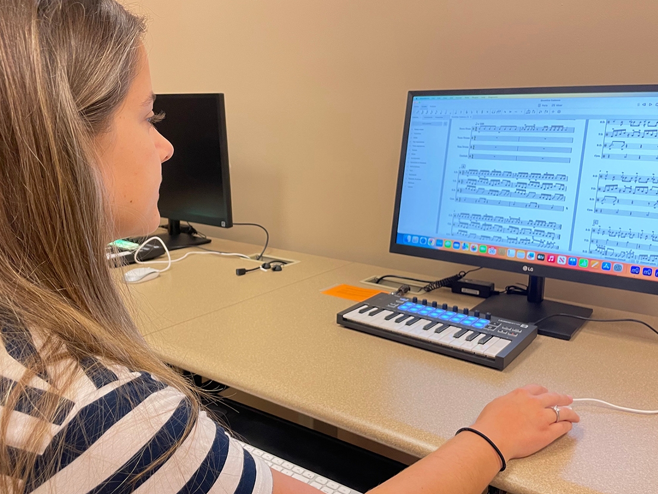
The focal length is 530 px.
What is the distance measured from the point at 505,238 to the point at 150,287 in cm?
82

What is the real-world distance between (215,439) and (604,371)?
26.5 inches

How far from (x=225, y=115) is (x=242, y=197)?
30 cm

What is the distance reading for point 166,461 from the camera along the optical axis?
429mm

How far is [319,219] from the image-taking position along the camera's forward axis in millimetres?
1637

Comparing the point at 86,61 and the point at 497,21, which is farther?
the point at 497,21

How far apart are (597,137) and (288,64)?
95cm

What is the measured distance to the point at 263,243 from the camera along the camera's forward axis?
181 cm

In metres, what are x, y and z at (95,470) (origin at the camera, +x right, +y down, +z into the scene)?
(-0.18, 0.17, 0.40)

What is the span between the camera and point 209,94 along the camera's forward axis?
151 centimetres

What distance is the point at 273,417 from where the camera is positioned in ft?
3.48

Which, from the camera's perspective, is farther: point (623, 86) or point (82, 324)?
point (623, 86)

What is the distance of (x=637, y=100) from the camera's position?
93 cm

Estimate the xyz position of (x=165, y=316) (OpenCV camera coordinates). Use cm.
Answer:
(-34, 14, 109)

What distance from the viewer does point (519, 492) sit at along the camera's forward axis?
60 centimetres

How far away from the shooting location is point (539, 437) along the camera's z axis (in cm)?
66

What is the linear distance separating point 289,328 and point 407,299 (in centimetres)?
27

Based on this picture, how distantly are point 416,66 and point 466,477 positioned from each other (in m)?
1.05

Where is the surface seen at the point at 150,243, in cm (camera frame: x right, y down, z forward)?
(-55, -1, 161)

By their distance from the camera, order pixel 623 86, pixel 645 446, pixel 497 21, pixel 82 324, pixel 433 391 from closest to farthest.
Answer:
pixel 82 324 → pixel 645 446 → pixel 433 391 → pixel 623 86 → pixel 497 21

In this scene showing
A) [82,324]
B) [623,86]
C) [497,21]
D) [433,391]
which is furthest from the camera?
[497,21]

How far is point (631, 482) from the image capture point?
59cm

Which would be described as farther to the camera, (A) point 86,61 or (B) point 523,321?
(B) point 523,321
